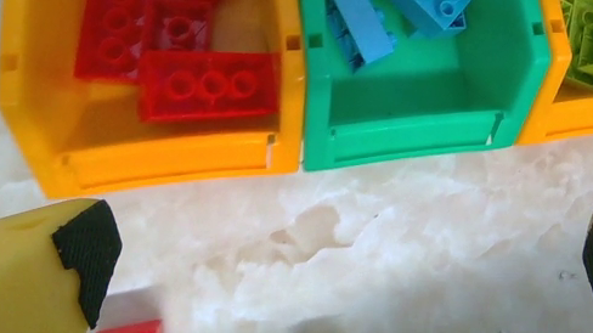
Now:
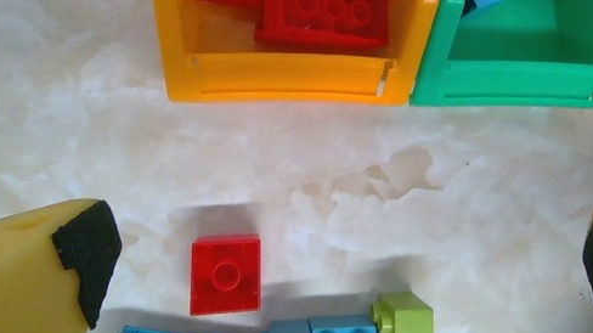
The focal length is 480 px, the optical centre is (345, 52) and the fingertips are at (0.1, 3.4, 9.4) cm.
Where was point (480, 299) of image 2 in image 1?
out of view
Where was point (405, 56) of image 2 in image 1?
[284, 130]
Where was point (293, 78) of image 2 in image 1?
[174, 162]
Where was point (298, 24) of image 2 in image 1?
[173, 110]
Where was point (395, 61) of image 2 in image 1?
[277, 135]
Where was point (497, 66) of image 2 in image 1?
[385, 126]
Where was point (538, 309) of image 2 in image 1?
out of view
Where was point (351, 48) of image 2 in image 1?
[235, 122]
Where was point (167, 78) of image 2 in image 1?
[39, 180]
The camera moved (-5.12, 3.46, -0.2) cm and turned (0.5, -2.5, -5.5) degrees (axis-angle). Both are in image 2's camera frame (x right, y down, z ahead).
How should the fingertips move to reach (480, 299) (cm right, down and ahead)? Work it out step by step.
Match in image 1: out of view, so can't triangulate
Estimated depth ~ 26.3 cm
Right of the camera ~ 7.5 cm
Down from the camera ~ 13.7 cm
Offset = (right, down, depth) - fingertips = (7.5, 13.7, 26.3) - (0.1, 3.4, 9.4) = (7.4, 10.3, 16.9) cm
Would the fingertips close on that exact spot? no
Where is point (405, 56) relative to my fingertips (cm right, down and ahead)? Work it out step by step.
Match in image 1: (284, 130)
Lens distortion: small
With the camera's turn undone = (284, 130) rotated by (-0.5, 2.5, 5.5) degrees = (298, 129)
Parallax in x = 298 - 405 = -107 px
Pixels from centre = 298 - 345 = -47 px
Depth = (focal length * move right - pixels from centre * move ahead) / parallax = (480 * (-5.12) - (-47) * (-0.2)) / (-107) = (-2457.6 - 9.4) / (-107) = -2467 / (-107) = 23.1 cm
Right of the camera = (x - centre x) * depth / focal length = (405 - 345) * 23.1 / 480 = 2.9 cm
Down from the camera = (y - centre y) * depth / focal length = (56 - 52) * 23.1 / 480 = 0.2 cm
Offset = (right, down, depth) - fingertips = (2.9, 0.2, 23.1) - (0.1, 3.4, 9.4) = (2.8, -3.2, 13.7) cm
Would the fingertips close on that exact spot? no
